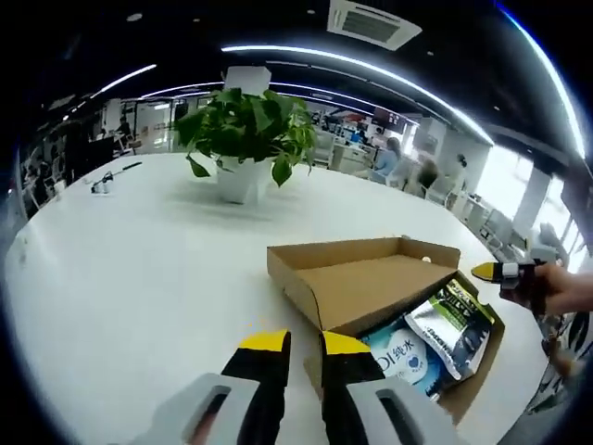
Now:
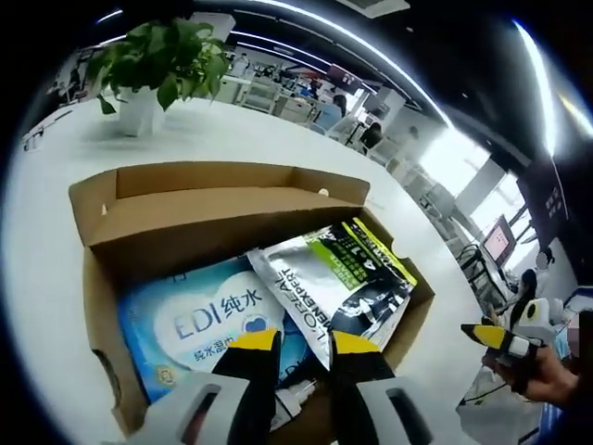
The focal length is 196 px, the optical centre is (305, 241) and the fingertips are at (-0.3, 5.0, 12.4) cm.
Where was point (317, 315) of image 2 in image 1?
[446, 350]
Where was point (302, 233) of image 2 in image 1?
[427, 298]
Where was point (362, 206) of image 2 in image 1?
[457, 269]
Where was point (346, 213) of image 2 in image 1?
[448, 278]
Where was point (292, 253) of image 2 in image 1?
[426, 313]
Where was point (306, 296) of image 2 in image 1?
[439, 339]
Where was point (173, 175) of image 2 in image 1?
[318, 255]
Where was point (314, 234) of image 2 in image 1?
[434, 297]
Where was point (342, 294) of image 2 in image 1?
[456, 335]
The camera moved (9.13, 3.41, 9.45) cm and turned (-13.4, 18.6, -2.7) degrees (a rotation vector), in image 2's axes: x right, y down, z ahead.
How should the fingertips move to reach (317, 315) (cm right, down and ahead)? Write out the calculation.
Same point in image 1: (446, 350)
Lens distortion: too large to triangulate
Depth ≈ 14.1 cm
Right of the camera ≈ 0.9 cm
Down from the camera ≈ 5.6 cm
Offset = (right, down, depth) - fingertips = (0.9, 5.6, 14.1) - (-0.3, 5.0, 12.4) = (1.2, 0.6, 1.7) cm
Between the fingers? no
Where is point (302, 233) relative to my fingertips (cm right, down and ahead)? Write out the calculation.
Same point in image 1: (427, 298)
Lens distortion: too large to triangulate
Depth ≈ 20.5 cm
Right of the camera = (x - centre x) * depth / focal length = (302 - 305) * 20.5 / 196 = -0.3 cm
Down from the camera = (y - centre y) * depth / focal length = (233 - 241) * 20.5 / 196 = -0.8 cm
Offset = (right, down, depth) - fingertips = (-0.3, -0.8, 20.5) - (-0.3, 5.0, 12.4) = (0.0, -5.8, 8.1) cm
Between the fingers? no
